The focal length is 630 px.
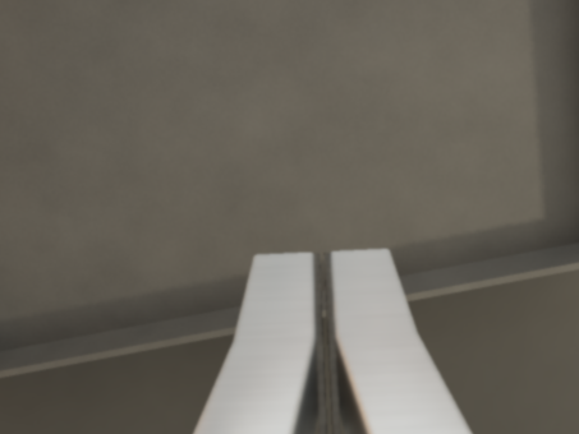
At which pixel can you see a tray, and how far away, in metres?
(251,119), 0.220 metres

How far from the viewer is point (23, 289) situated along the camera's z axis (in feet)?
0.796

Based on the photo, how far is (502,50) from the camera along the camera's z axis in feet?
0.691

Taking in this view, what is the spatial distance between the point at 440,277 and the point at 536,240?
40 mm

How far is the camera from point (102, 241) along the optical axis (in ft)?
0.774

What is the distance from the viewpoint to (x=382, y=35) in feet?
0.688

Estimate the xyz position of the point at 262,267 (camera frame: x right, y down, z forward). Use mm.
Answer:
(-4, 8, 95)

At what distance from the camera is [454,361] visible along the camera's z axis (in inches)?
10.04

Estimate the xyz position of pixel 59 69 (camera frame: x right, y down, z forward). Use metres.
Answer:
(-0.076, -0.049, 0.216)

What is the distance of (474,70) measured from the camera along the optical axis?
0.699 feet

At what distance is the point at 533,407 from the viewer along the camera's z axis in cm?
26.2

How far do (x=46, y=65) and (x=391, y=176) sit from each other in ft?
0.401

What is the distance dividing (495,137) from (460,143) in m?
0.012

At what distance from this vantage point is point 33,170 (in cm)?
22.7
